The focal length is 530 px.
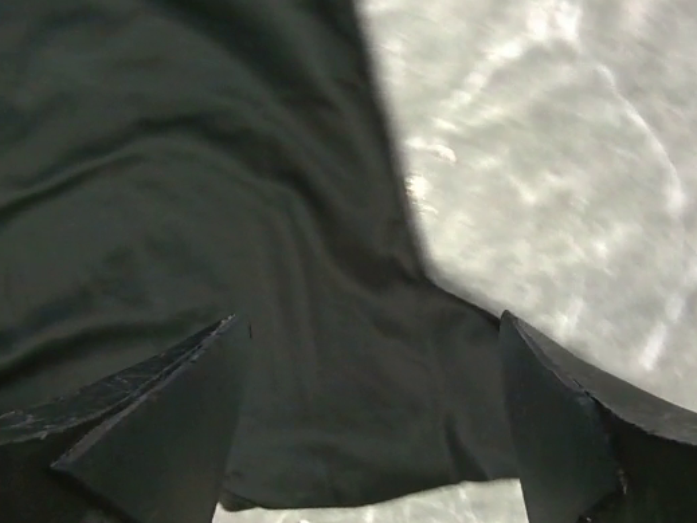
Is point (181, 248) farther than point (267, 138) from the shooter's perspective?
Yes

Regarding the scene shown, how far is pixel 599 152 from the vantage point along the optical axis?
263mm

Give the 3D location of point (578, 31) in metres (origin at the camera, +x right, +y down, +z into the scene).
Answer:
(0.118, -0.119, 0.261)

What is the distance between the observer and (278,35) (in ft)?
1.075

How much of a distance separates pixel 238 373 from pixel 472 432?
0.680ft

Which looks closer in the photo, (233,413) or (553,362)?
(553,362)

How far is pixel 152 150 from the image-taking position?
37.5cm

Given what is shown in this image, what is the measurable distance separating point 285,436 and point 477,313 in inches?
6.17

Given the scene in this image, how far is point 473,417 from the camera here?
0.303 m

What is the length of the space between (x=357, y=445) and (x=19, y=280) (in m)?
0.307

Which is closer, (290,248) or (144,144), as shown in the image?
(290,248)

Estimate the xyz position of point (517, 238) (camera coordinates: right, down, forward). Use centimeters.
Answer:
(9.3, -1.3, 28.5)

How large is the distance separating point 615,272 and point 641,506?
0.233m

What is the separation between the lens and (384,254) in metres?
0.316

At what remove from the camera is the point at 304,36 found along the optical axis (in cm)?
32.1

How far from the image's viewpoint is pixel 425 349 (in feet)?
1.023

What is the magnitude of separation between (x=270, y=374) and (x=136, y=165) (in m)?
0.174

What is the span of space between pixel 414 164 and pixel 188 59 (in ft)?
0.561

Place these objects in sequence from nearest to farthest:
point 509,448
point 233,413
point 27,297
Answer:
point 233,413, point 509,448, point 27,297

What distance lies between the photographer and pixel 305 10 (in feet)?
1.047

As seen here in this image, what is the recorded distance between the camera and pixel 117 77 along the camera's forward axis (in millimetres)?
381

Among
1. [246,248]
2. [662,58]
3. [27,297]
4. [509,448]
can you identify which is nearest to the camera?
[662,58]

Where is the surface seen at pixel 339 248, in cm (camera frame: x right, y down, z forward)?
(-0.5, -0.8, 32.8)
